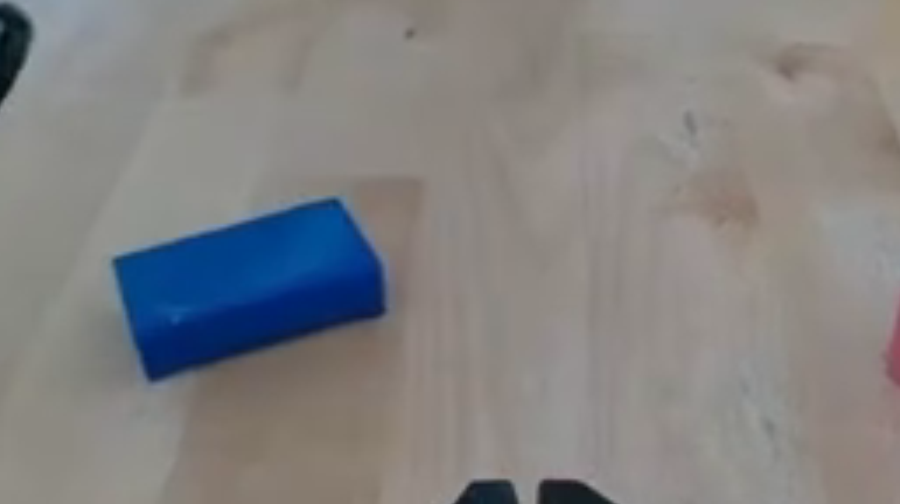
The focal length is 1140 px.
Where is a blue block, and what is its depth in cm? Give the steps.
Position in the image: (267, 278)
Endpoints: (127, 320), (373, 251)
Apparent size = sqrt((373 - 127)^2 + (320 - 251)^2) = 255 px
Physical size: about 6.1 cm
Depth = focal length * physical size / apparent size = 1140 * 6.1 / 255 = 27.3 cm
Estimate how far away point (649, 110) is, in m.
0.36
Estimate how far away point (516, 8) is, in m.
0.42
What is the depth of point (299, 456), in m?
0.25
